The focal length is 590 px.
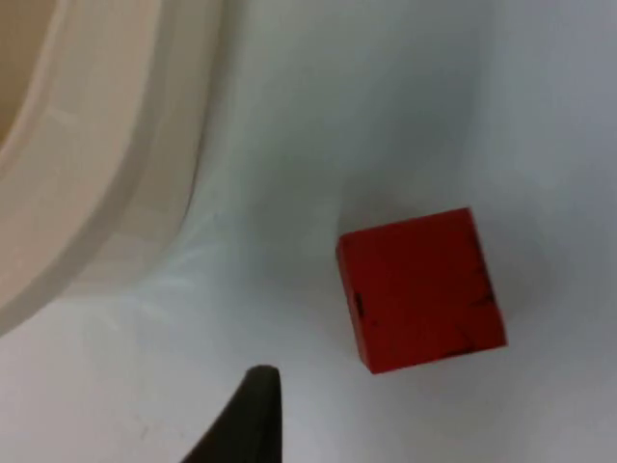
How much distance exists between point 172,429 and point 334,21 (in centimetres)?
18.7

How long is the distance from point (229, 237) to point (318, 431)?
0.287 ft

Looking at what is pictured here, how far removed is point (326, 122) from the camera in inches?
10.06

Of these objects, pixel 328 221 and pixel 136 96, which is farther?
pixel 328 221

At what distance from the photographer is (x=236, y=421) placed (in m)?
0.091

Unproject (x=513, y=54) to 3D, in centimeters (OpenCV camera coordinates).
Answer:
(9.0, -8.5, 25.9)

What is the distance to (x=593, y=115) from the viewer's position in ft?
0.836

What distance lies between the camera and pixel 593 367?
24.0cm

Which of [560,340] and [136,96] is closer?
[136,96]

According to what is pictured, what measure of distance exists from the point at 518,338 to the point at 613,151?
3.55 inches

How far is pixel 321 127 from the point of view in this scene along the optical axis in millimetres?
255

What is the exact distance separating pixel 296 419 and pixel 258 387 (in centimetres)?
14.1

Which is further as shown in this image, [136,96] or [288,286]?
[288,286]

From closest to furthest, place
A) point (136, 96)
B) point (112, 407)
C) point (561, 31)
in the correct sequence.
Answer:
point (136, 96) < point (112, 407) < point (561, 31)

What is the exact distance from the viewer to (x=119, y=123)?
0.125 meters

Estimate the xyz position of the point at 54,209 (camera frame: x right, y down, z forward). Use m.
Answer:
(-0.051, -0.008, 0.119)

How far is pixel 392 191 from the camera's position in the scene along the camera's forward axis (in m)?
0.251

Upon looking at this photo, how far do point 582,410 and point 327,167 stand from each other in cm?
14.3

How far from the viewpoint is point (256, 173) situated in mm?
253

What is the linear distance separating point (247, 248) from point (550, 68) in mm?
153

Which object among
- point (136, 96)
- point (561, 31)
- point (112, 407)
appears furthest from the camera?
point (561, 31)

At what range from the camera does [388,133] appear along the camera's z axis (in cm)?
25.5

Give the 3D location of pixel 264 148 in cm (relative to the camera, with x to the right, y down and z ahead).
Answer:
(-1.9, -4.4, 25.4)
